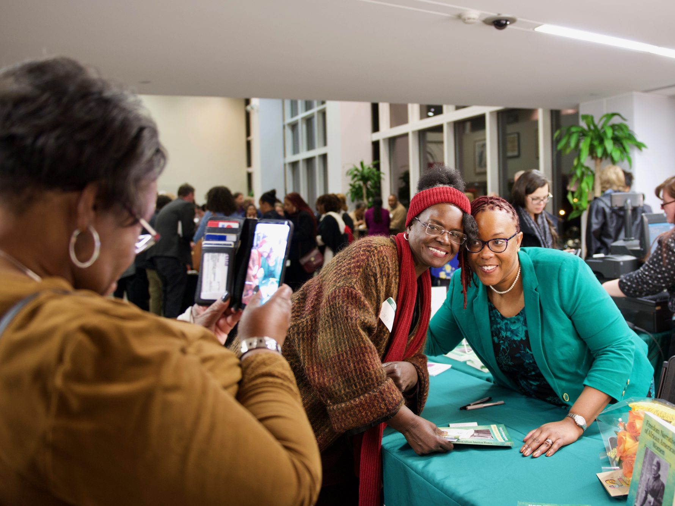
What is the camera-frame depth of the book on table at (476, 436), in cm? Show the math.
Edge pixels: (440, 430), (508, 434)
Actual size across the line of sight: about 19.8 cm
Size in pixels = sqrt((508 - 440)^2 + (434 - 430)^2) = 68 px
Focal length: about 510 px
Depth = focal length * actual size / size in pixels = 510 * 19.8 / 68 = 148.5 cm
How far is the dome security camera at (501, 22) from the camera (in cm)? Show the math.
Edge pixels: (482, 20), (514, 23)
Actual size across the line of sight: about 23.8 cm
Size in pixels = sqrt((514 - 482)^2 + (23 - 20)^2) = 32 px
Depth = focal length * actual size / size in pixels = 510 * 23.8 / 32 = 379.3 cm
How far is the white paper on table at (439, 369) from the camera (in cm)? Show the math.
Edge pixels: (426, 364), (451, 367)
Actual size across the line of sight: about 11.0 cm
Size in pixels = sqrt((451 - 426)^2 + (367 - 364)^2) = 25 px
Depth = focal length * actual size / size in pixels = 510 * 11.0 / 25 = 224.4 cm
